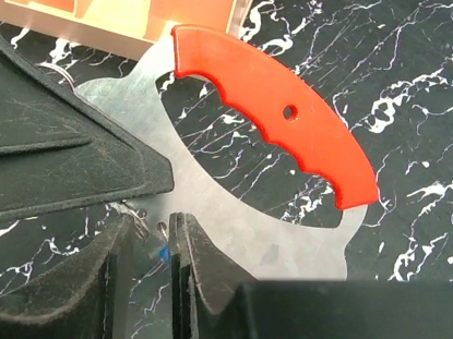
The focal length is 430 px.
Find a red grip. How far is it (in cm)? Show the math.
Location: (288, 112)
Edges: (261, 131), (302, 81)
Size in the image = sqrt((302 - 261)^2 + (131 - 81)^2) = 65 px
Actual size ≈ 2.7 cm
Depth = focal length * actual size / size in the image = 430 * 2.7 / 65 = 17.9 cm
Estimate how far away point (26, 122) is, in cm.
15.0
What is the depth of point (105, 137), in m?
0.157
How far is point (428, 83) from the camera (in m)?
0.435
